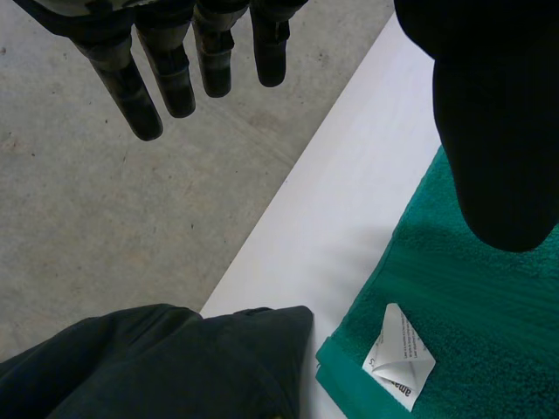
What is the depth value of the dark garment at column 158, row 367?

19.5 cm

Order the spot at column 320, row 220 and the spot at column 26, row 251 by distance to the camera: which is closest?

the spot at column 320, row 220

What's the depth of the spot at column 51, row 306 in this frame?

56.7 cm

